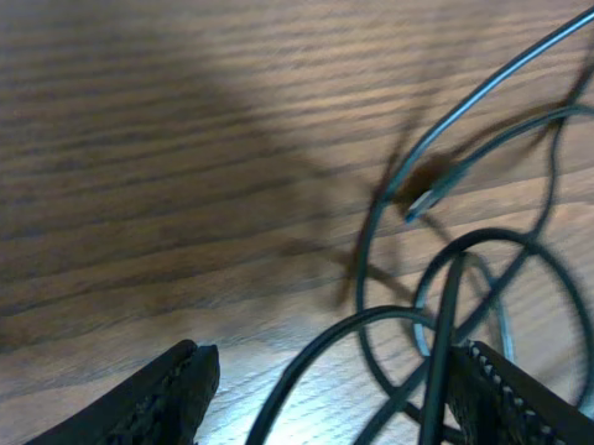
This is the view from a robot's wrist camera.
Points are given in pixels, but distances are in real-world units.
Going straight from the spot at (x=45, y=352) to the spot at (x=72, y=229) covers 39 millimeters.
The range from the camera to the spot at (x=327, y=414) is 151 millimeters.
The spot at (x=19, y=314) has a depth from the camera of 130 millimeters.
The spot at (x=519, y=178) lies at roughly 188 millimeters from the camera.
